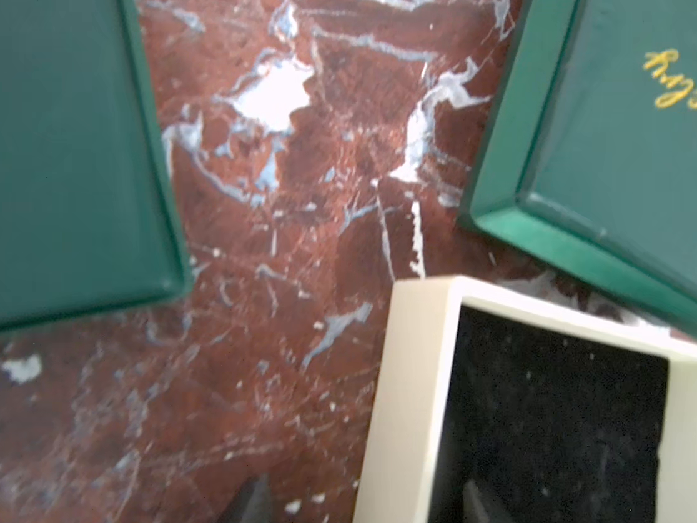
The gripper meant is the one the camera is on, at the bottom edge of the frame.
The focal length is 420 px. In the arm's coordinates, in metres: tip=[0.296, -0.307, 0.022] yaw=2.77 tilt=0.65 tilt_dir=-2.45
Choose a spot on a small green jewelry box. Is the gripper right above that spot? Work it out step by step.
Small green jewelry box: pixel (641, 161)
Spot straight below the gripper: (369, 503)
Offset right in the image ~ 0.055 m
Offset up in the image ~ 0.072 m
Image right, in the arm's axes = (cos(yaw), sin(yaw)) = (cos(2.77), sin(2.77)) = (-0.932, 0.363)
Image up, in the arm's axes = (-sin(yaw), cos(yaw)) = (-0.363, -0.932)
Move = offset right * image right + offset up * image up = 0.055 * (-0.932, 0.363) + 0.072 * (-0.363, -0.932) = (-0.077, -0.047) m
New position = tip + move = (0.296, -0.307) + (-0.077, -0.047) = (0.219, -0.354) m
Length of the move = sqrt((-0.077)**2 + (-0.047)**2) = 0.090 m
Lined up (within 0.02 m)? 0.090 >= 0.02, so no
